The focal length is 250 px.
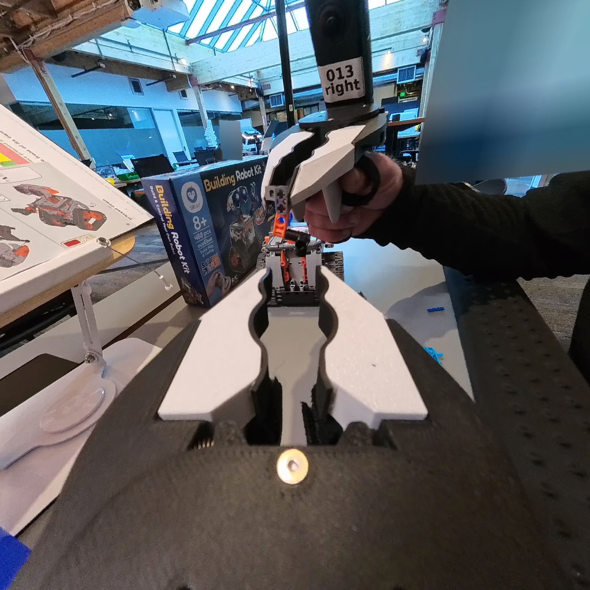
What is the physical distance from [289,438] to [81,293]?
288 mm

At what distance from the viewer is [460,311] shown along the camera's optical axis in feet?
1.172

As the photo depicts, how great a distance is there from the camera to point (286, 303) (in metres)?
0.441

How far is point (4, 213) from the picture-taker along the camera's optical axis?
0.239m

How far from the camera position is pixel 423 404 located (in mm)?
65

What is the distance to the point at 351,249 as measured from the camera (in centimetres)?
62.5

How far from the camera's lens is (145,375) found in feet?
0.237

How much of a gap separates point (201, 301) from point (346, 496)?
455 mm

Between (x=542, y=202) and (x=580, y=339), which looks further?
(x=542, y=202)

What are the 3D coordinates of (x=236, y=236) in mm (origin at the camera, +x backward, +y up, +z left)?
(-505, 119, 120)

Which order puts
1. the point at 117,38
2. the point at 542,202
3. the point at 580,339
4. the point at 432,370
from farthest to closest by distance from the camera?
the point at 117,38 > the point at 542,202 > the point at 580,339 > the point at 432,370

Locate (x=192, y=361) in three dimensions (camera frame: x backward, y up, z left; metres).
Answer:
(-0.076, -0.021, 0.032)

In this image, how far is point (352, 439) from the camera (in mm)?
57

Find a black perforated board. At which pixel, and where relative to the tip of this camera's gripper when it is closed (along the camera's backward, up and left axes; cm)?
(510,351), offset (-12.8, -7.9, -24.4)

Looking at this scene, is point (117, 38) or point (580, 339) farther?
point (117, 38)

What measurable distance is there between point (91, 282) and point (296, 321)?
296.4 centimetres

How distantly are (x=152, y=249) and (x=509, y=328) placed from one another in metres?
3.549

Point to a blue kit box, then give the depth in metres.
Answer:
(210,230), 0.434 metres

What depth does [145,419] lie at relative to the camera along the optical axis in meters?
0.061

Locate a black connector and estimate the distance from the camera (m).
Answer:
[296,238], 0.188 m
